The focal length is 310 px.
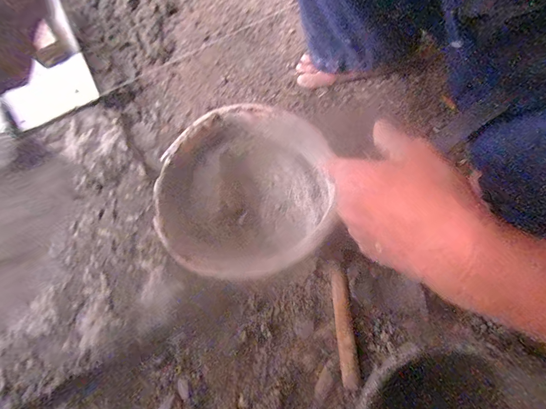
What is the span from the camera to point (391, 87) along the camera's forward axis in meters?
0.56

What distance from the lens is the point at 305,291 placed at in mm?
525

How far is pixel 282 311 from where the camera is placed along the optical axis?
52.2cm

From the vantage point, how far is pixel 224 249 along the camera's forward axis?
0.47 meters

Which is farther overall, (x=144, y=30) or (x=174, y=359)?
(x=144, y=30)

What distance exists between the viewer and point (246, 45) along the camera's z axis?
647 mm

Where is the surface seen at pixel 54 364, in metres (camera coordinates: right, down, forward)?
(-0.324, 0.241, 0.498)

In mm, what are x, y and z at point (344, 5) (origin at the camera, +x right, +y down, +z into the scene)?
(92, -252, 380)

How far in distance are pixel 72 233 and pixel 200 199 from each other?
22.8cm

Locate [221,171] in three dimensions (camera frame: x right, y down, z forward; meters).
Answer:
(-0.076, -0.051, 0.478)

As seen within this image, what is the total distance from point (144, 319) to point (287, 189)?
0.995ft

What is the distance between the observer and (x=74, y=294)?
1.711 feet

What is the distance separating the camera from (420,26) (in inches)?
14.06

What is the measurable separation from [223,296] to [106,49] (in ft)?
1.81

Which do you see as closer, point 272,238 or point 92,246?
point 272,238

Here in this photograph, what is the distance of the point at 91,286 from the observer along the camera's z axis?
52.2 cm

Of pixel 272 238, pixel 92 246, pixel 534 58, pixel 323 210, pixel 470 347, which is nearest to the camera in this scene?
pixel 534 58

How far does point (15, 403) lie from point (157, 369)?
0.19 metres

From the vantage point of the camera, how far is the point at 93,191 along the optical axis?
1.800 feet

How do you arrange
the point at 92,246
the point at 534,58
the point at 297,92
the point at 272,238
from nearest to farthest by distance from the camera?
the point at 534,58, the point at 272,238, the point at 92,246, the point at 297,92

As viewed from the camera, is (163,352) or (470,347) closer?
(470,347)

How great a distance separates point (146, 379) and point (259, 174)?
37.8cm

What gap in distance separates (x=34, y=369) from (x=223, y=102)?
1.743 feet
